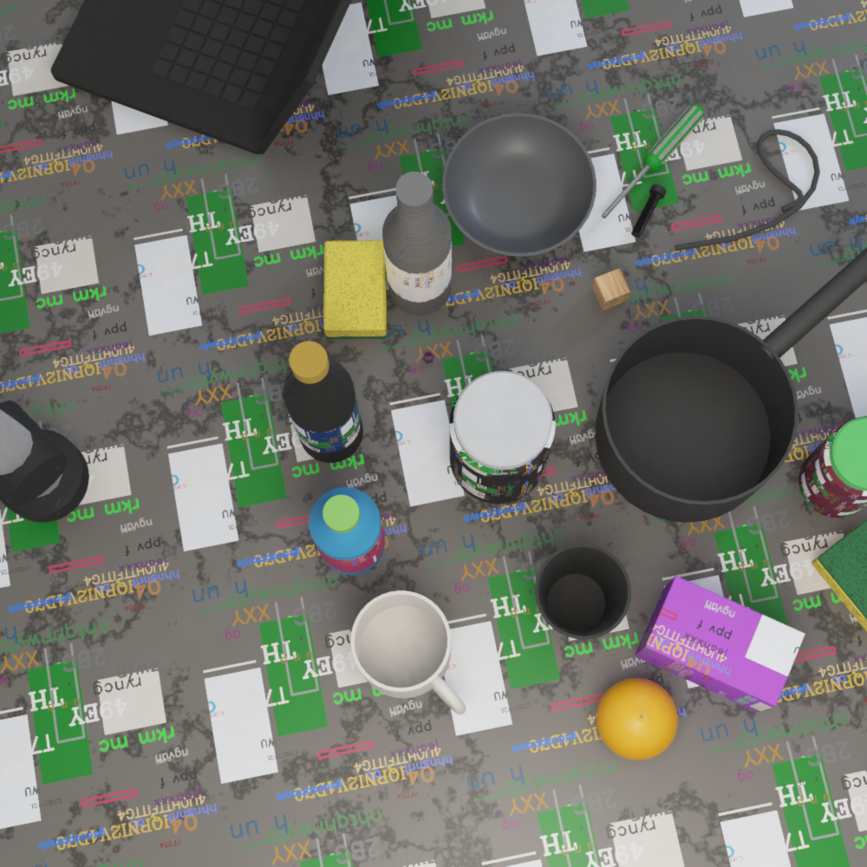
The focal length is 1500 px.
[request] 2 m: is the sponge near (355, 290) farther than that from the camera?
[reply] nope
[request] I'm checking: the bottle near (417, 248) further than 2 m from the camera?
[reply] nope
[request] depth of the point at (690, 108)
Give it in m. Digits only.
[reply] 1.46
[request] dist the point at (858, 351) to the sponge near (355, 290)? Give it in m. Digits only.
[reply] 0.48
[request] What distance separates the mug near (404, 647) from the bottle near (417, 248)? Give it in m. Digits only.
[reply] 0.36
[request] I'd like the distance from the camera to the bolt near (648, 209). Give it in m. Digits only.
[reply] 1.44
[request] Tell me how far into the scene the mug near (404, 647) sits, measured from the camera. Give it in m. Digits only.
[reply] 1.35
